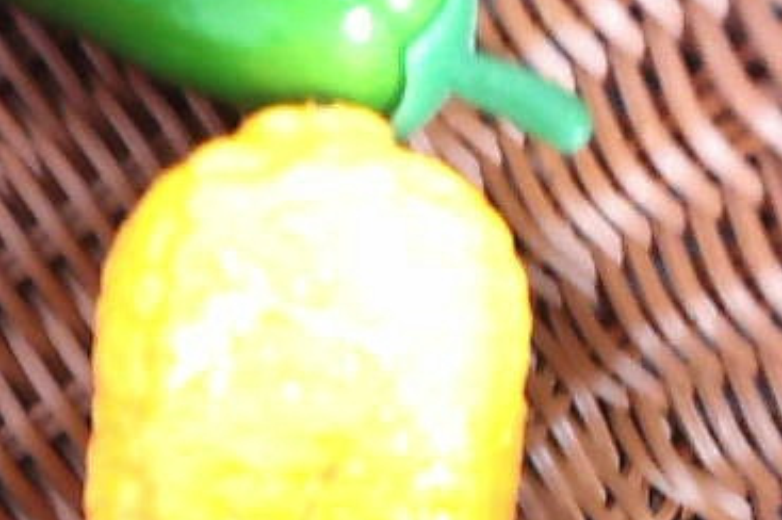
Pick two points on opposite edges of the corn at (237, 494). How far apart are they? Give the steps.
Real span ≈ 4.3 cm
Endpoints: (85, 486), (513, 509)
Apparent span = √((513 − 85)² + (509 − 486)²) = 429 px
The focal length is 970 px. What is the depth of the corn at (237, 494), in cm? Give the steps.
Depth = focal length × real span / apparent span = 970 × 4.3 / 429 = 9.7 cm
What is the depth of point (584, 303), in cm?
13.7
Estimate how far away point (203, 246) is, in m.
0.091
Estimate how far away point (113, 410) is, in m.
0.095
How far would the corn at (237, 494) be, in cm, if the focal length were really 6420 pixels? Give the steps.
Depth = focal length × real span / apparent span = 6420 × 4.3 / 429 = 64.3 cm
